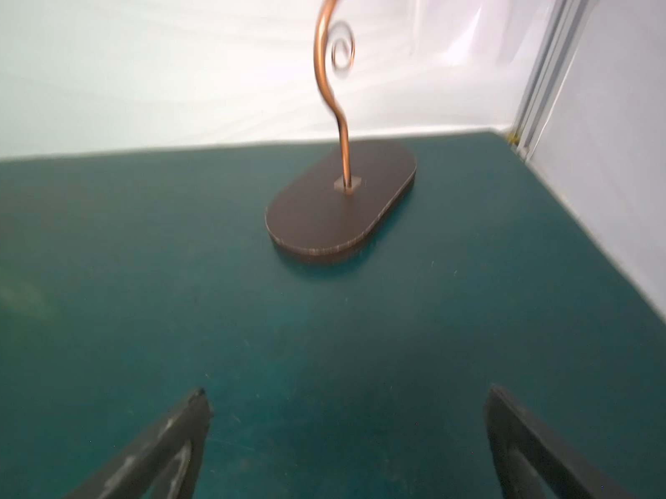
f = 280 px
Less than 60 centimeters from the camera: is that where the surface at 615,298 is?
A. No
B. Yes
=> B. Yes
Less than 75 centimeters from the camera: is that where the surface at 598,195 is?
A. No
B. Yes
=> B. Yes
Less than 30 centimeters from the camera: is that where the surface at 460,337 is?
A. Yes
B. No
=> A. Yes
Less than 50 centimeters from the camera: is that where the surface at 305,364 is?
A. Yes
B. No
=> A. Yes
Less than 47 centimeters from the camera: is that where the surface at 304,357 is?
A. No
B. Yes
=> B. Yes
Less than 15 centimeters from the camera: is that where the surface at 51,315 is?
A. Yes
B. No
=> B. No
